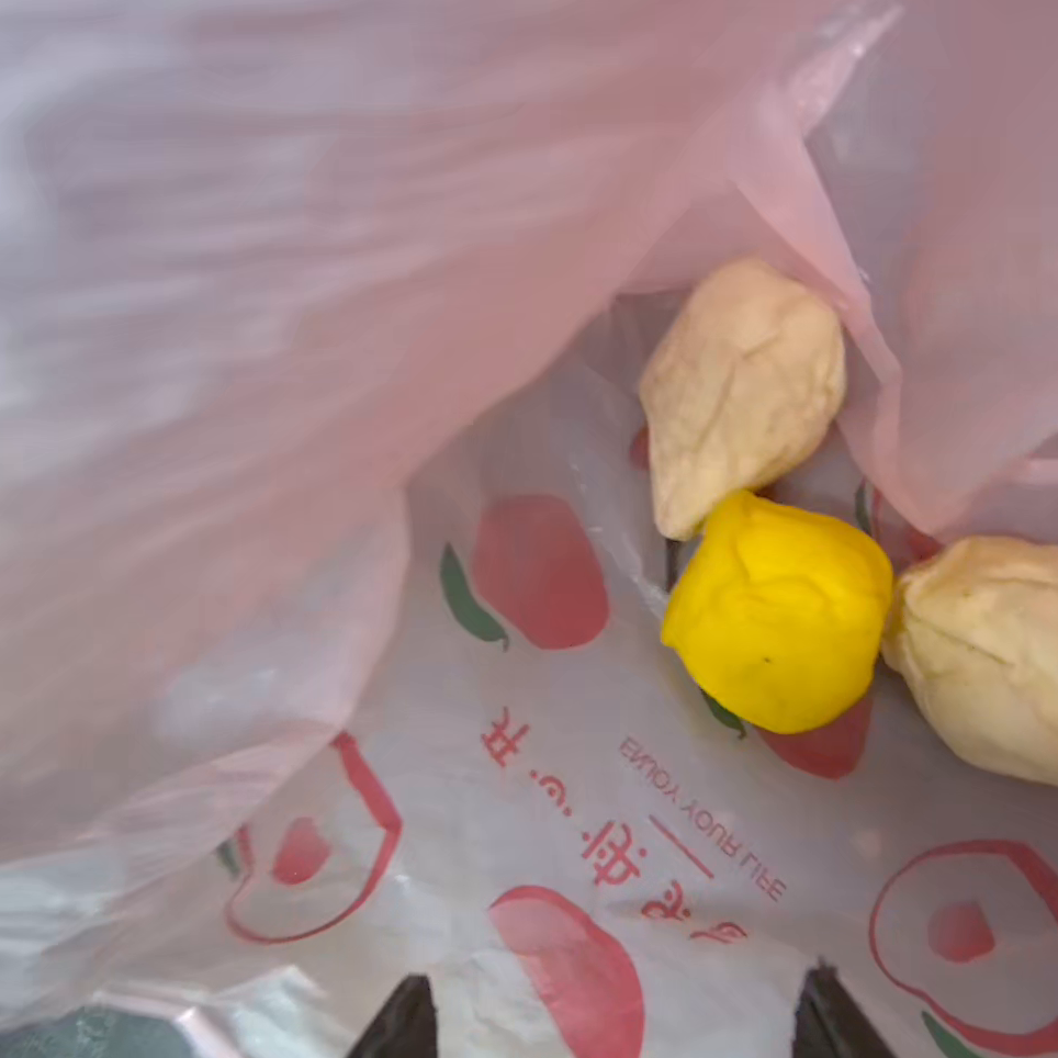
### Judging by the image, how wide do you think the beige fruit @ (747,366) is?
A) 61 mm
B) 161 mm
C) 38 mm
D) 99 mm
A

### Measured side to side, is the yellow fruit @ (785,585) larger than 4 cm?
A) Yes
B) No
A

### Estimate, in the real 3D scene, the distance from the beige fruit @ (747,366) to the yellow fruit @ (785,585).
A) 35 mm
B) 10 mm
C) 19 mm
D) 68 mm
D

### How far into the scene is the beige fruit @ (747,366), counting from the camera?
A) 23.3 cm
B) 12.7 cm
A

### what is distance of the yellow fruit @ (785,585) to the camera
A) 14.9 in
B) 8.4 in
B

